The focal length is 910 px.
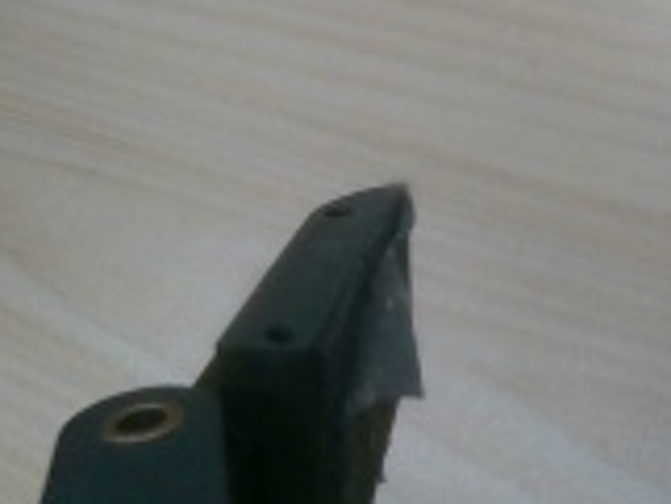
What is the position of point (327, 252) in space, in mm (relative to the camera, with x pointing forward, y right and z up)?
(88, 0, 0)

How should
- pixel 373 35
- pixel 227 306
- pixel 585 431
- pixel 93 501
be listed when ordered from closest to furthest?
pixel 93 501, pixel 585 431, pixel 227 306, pixel 373 35

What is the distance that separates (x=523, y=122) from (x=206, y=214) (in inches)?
2.54

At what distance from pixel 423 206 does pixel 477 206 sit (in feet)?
0.034

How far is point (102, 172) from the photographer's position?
0.200 metres

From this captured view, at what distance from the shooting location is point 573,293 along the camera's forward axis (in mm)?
154

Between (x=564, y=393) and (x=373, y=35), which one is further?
(x=373, y=35)

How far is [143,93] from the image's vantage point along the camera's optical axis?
0.686 ft

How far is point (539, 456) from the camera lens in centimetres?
14.1

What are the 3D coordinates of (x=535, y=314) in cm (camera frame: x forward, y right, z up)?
(15.4, 3.5, -1.1)

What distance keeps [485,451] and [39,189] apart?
0.110 metres

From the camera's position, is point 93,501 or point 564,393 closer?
point 93,501

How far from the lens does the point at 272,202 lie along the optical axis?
0.183 metres

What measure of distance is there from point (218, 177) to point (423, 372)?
6.3 centimetres

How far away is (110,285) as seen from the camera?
0.603 feet

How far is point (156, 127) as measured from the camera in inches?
7.99

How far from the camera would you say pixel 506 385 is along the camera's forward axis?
0.490 feet

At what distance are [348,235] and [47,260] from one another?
4.52 inches

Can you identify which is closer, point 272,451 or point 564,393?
point 272,451

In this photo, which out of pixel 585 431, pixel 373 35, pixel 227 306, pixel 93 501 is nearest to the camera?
pixel 93 501

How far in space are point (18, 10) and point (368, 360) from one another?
18.4 cm

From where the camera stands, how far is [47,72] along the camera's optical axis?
0.725 ft

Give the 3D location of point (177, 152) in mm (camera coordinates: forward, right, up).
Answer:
(197, -31, 21)
